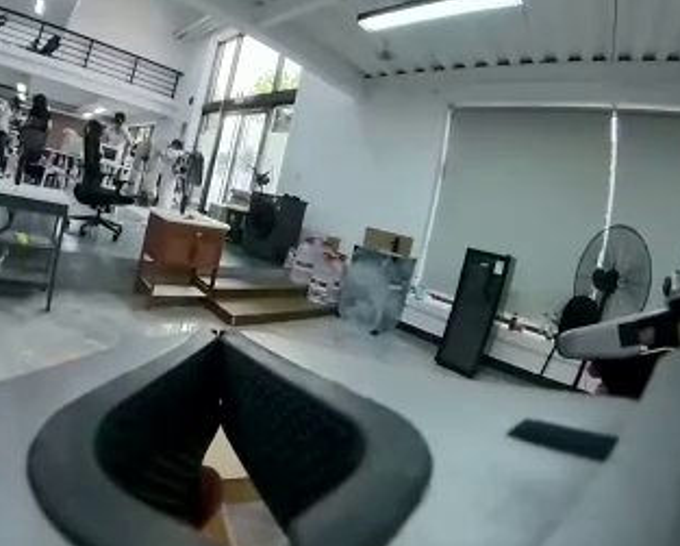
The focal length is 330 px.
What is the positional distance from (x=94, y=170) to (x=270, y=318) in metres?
2.23

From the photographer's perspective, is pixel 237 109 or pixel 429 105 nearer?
pixel 429 105

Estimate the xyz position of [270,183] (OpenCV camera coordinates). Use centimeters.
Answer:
(-112.5, -147.7, 534.7)

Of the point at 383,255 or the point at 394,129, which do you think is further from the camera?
the point at 394,129

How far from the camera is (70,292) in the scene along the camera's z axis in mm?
2038

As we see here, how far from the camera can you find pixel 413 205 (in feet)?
13.00

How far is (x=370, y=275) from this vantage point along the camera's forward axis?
363.1cm

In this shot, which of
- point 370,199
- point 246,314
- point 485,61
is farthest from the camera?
point 370,199

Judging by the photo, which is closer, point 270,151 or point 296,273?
point 296,273

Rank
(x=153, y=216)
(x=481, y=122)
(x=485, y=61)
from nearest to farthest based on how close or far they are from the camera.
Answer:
1. (x=153, y=216)
2. (x=485, y=61)
3. (x=481, y=122)

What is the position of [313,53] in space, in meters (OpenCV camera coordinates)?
(-0.147, -2.411, 3.179)

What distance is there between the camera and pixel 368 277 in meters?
3.65

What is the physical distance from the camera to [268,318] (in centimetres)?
301.8

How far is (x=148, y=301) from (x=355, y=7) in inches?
124.16

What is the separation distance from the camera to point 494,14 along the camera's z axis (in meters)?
2.27

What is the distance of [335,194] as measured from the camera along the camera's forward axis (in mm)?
4525

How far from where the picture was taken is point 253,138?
549.4 cm

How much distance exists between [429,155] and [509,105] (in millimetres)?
1043

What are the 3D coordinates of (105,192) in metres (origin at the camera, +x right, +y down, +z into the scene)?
(-2.271, -0.695, 2.601)

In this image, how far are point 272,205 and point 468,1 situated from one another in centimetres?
309.4

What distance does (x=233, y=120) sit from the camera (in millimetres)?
5526

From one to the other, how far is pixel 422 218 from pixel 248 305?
2.19 m

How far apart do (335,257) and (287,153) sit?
7.314 feet
